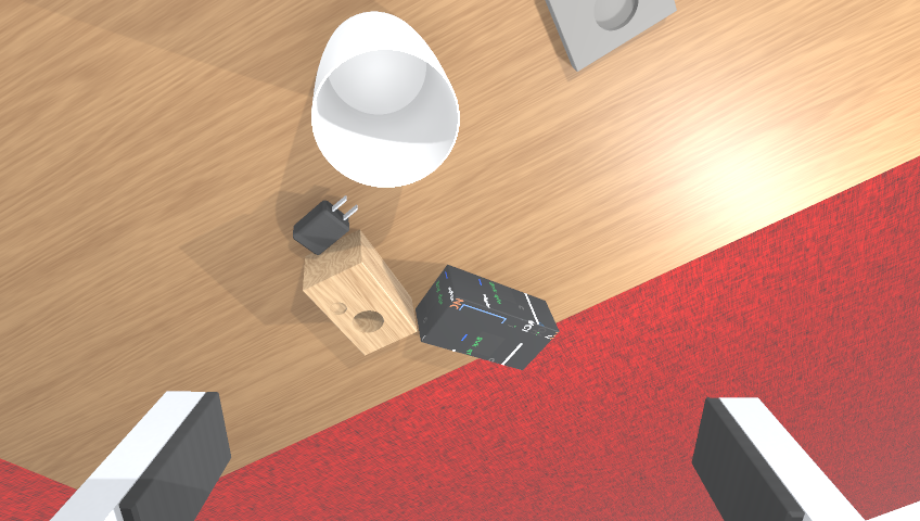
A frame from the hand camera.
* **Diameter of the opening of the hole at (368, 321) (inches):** 1.1
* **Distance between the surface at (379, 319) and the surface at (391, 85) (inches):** 8.5
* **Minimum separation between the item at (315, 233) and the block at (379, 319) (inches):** 0.2
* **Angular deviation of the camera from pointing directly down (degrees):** 41
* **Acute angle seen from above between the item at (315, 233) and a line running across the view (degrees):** 38
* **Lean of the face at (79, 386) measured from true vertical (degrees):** 90
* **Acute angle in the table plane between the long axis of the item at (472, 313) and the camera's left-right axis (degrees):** 32
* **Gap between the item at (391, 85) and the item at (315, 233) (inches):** 2.8
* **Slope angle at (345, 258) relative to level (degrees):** 90
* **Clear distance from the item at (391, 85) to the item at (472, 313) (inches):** 6.3
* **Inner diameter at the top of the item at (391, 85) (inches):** 3.3
